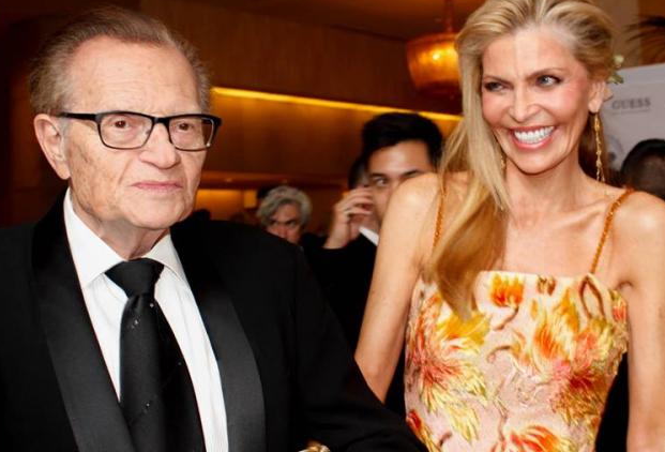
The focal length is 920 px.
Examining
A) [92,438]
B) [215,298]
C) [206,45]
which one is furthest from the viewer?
[206,45]

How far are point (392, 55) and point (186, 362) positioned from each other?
12127mm

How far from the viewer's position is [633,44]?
19.1 ft

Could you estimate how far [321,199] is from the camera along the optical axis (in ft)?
45.4

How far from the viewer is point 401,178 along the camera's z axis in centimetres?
304

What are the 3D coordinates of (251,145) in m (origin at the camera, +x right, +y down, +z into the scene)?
(-1.05, -1.04, 11.89)

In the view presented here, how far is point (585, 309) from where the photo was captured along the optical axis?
1.95m

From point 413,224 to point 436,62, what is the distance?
7.08 metres

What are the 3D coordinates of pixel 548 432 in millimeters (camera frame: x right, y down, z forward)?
(444, 423, 1893)

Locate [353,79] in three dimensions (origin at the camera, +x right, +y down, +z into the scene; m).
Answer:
(0.29, -2.00, 12.64)

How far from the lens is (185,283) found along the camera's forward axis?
142 centimetres

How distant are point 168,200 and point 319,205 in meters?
12.5

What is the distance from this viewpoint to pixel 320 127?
1284 centimetres

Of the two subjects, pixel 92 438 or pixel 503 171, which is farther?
pixel 503 171

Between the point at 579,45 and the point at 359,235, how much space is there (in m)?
1.28

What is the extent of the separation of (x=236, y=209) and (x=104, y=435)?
1200cm

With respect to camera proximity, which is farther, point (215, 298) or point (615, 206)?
point (615, 206)

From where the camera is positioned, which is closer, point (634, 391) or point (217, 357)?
point (217, 357)

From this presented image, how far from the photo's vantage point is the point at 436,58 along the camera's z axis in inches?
349

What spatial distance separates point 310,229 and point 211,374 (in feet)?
42.3

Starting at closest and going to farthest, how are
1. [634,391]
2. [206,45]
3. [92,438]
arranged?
1. [92,438]
2. [634,391]
3. [206,45]

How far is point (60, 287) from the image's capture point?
127cm

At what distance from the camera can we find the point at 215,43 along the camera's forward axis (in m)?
10.5
